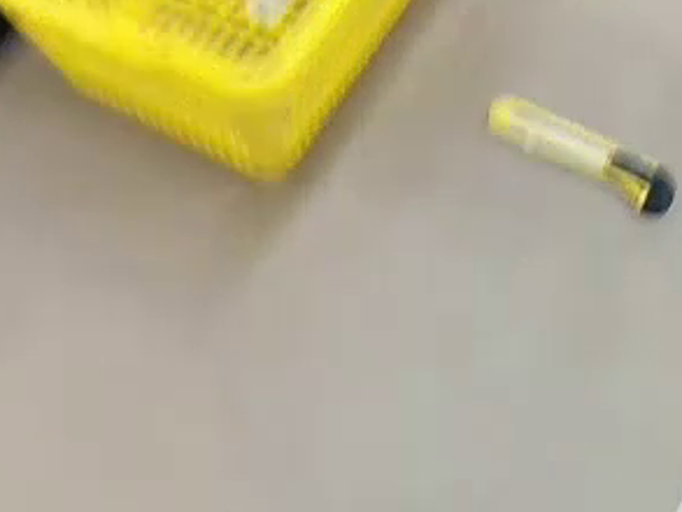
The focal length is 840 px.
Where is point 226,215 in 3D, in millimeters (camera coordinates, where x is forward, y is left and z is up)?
(570, 78, 28)

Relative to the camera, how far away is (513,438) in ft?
1.689

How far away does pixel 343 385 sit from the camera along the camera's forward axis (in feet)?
1.734

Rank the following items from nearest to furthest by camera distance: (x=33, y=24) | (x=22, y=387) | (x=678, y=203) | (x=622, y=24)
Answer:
(x=33, y=24) < (x=22, y=387) < (x=678, y=203) < (x=622, y=24)

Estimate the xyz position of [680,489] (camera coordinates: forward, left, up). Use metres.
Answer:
(0.500, -0.218, -0.153)

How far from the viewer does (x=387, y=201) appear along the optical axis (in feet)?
1.879

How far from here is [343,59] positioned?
0.527 metres

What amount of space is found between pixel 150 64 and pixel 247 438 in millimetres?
234

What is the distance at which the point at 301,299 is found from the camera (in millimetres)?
548

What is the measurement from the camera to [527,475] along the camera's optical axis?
1.660 ft

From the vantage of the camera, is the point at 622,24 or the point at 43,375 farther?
the point at 622,24

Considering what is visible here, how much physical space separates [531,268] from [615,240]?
0.065 meters

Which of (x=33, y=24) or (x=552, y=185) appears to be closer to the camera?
(x=33, y=24)

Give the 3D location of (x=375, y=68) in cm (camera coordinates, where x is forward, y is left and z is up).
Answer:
(61.2, -2.4, 13.8)

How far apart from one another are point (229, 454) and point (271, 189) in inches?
7.15

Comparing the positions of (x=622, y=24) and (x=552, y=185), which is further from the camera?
(x=622, y=24)

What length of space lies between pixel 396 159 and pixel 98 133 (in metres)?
0.217

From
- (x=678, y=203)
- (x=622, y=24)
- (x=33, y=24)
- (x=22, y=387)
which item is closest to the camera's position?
(x=33, y=24)

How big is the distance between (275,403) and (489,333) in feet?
0.476

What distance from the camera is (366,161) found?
22.96 inches

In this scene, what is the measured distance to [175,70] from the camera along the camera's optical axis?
0.402 meters

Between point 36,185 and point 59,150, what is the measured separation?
0.101 feet

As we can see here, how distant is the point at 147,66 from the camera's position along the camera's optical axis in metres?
0.446
